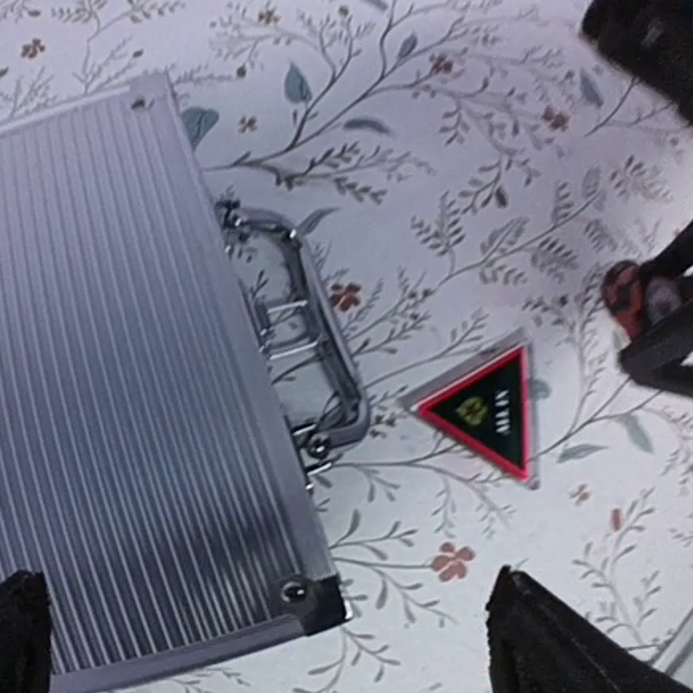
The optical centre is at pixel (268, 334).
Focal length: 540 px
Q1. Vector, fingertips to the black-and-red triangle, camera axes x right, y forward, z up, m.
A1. (0.091, 0.123, 0.020)

